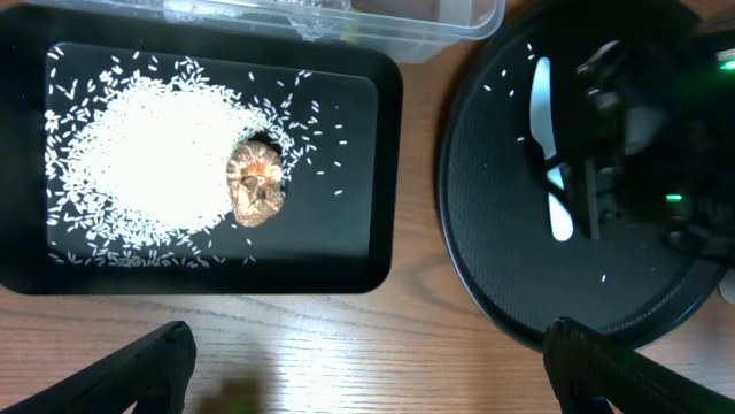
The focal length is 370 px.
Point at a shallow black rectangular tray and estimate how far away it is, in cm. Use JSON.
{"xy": [323, 245], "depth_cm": 32.3}
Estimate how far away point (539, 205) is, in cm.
36.4
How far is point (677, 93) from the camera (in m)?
0.217
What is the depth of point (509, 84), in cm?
34.4
